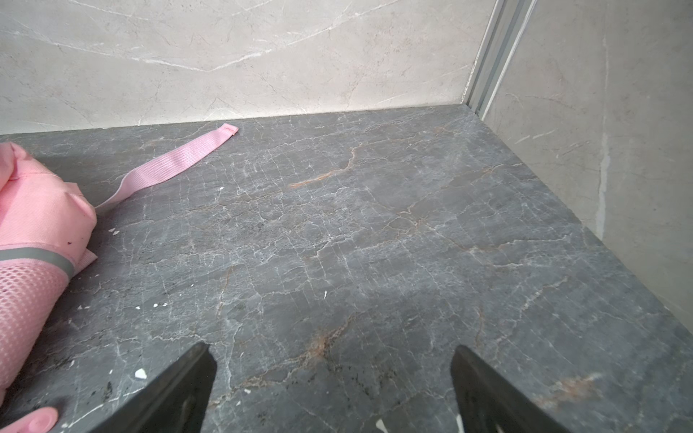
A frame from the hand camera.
Question: To aim at the long strap, where should the TCP go, across and up or down, in m? Roughly is fine.
Answer: 0.21 to the left / 0.00 up

Question: What distance lies between the bag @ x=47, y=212 and the tips of the gripper, in m? Roughly is fine.
Answer: 0.25

Question: What advance is still needed to bring the fingertips level with the long strap, in m? Roughly is fine.
Answer: 0.22

